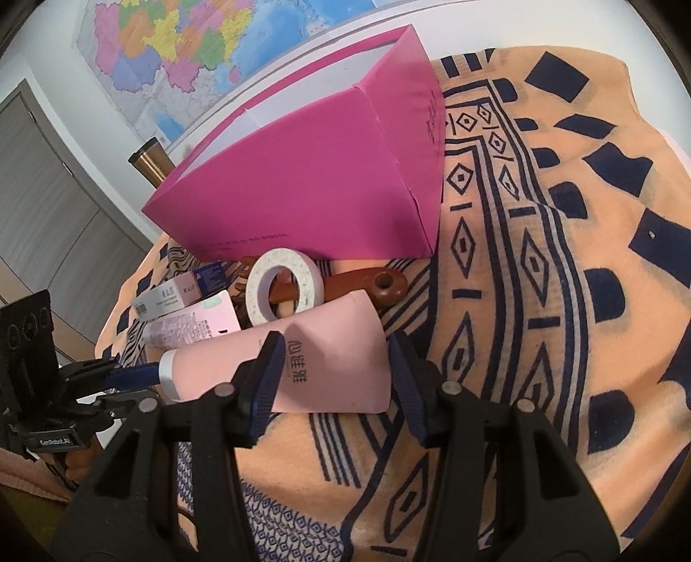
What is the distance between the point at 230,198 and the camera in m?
0.17

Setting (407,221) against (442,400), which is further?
(407,221)

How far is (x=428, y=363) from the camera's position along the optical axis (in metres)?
0.09

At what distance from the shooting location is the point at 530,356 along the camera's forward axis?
0.289 feet

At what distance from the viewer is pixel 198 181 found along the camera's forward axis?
0.519 ft

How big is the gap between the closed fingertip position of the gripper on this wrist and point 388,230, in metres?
0.07

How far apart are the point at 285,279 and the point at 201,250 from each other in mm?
152

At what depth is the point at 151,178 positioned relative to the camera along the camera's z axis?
18.41 inches

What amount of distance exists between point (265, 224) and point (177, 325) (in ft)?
0.36

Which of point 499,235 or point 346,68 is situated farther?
point 346,68

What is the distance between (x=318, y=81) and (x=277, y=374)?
344mm

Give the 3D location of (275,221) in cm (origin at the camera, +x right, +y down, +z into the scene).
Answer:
(-3.9, -3.4, 17.3)

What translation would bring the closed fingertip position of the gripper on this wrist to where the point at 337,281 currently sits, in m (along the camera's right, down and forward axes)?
(0.000, -0.031, 0.028)

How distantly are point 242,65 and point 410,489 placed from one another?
539 millimetres

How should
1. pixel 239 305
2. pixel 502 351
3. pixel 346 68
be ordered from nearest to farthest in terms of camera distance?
1. pixel 502 351
2. pixel 239 305
3. pixel 346 68

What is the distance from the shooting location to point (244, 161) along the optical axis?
130 mm

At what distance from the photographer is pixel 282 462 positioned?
112mm

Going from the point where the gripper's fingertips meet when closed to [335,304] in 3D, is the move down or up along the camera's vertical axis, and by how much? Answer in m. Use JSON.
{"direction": "up", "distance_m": 0.020}

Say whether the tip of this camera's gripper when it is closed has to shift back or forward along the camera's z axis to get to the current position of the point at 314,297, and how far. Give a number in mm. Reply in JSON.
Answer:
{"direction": "forward", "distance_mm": 19}

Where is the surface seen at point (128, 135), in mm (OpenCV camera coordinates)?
(-691, -456, 603)

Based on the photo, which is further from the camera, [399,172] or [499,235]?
[499,235]

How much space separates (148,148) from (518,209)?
63.6cm

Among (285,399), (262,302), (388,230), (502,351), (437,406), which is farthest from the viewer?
(262,302)

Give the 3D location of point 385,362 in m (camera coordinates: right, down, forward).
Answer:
(0.024, 0.042, 0.116)

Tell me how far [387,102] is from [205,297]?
0.650ft

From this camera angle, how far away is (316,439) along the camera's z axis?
11.4cm

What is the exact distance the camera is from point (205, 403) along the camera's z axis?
0.07 m
